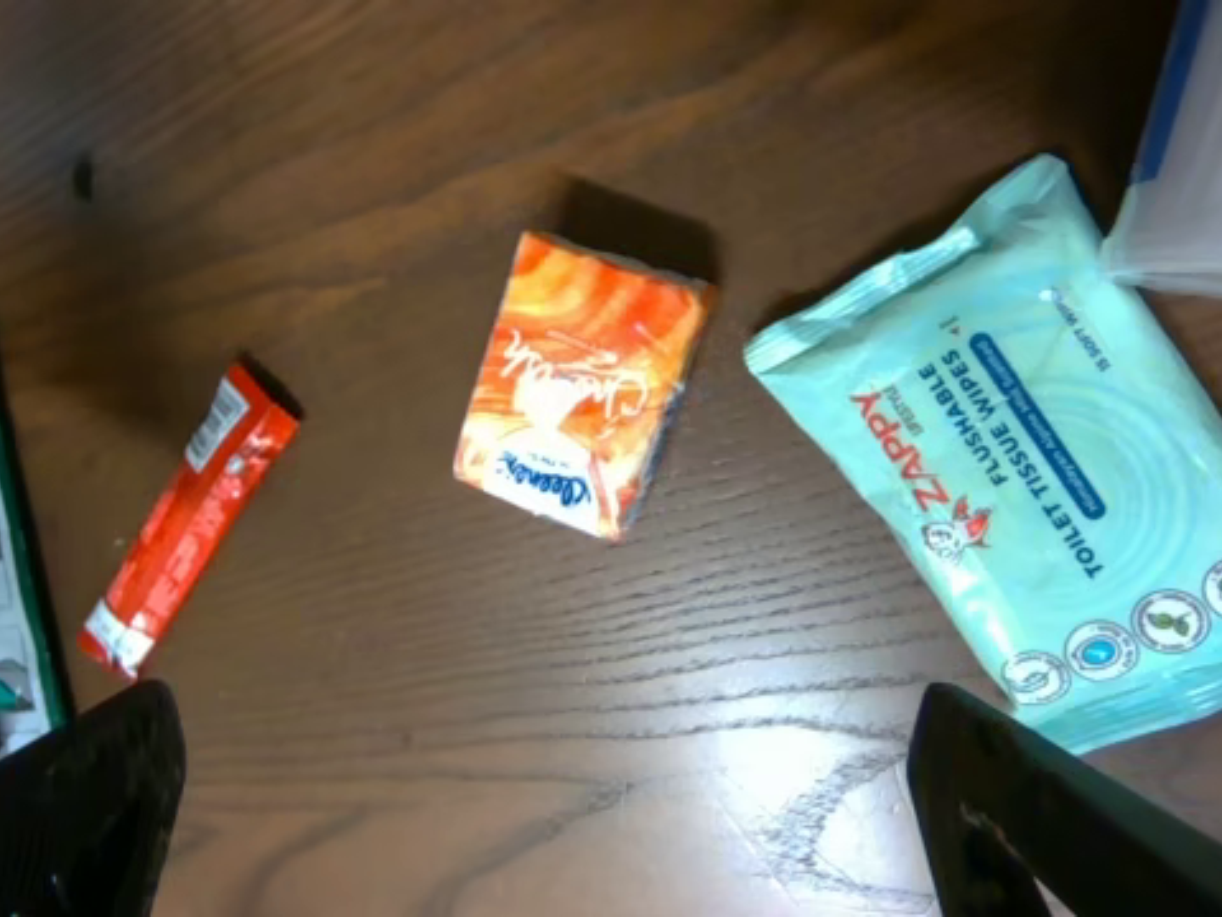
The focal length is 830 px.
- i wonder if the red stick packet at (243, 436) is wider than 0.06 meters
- no
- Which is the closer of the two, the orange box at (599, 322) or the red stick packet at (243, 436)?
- the orange box
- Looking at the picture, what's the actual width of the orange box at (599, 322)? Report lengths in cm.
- 5.2 centimeters
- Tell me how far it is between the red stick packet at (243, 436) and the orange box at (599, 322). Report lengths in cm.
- 14.6 centimeters
